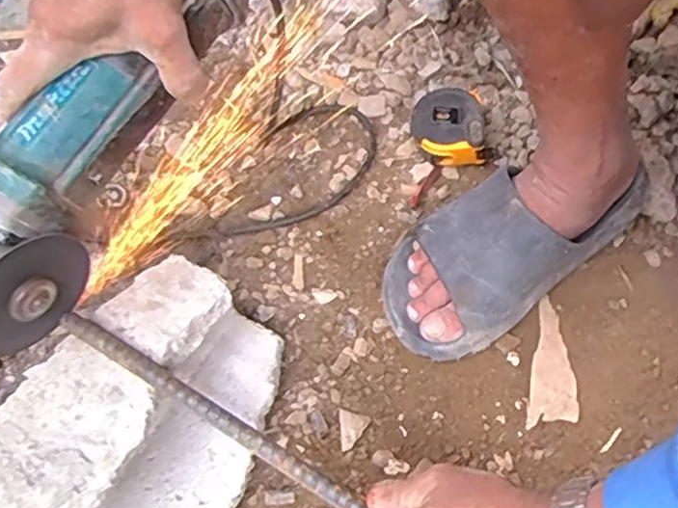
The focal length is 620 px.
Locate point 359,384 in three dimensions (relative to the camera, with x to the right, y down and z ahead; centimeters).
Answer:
(1.7, 10.6, 50.5)

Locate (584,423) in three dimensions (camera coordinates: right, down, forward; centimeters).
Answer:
(19.5, 13.5, 47.6)

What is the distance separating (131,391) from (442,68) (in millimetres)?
452

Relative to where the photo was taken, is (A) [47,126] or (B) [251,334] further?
(B) [251,334]

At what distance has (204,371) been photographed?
0.493m

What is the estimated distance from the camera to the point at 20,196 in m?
0.374

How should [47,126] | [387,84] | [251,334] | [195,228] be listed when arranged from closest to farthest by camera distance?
1. [47,126]
2. [251,334]
3. [195,228]
4. [387,84]

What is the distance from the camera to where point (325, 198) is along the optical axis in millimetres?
597

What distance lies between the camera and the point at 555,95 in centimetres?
39.3

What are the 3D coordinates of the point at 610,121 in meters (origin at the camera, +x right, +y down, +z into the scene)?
(0.193, -0.094, 0.428)

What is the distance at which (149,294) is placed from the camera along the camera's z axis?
44.7 cm

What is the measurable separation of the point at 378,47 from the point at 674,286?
0.392 metres

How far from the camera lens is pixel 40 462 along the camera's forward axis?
39.3 centimetres

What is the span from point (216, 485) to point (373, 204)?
278mm

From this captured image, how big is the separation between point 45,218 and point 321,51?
1.295 ft

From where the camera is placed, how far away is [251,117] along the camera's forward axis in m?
0.646

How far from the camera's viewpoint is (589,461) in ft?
1.523

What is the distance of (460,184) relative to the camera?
59.7 cm

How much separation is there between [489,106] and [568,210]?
0.195 meters

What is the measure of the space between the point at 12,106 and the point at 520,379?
0.407 m

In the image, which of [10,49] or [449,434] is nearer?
[449,434]

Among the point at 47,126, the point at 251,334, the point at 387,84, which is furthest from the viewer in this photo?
the point at 387,84

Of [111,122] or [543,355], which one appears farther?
[543,355]
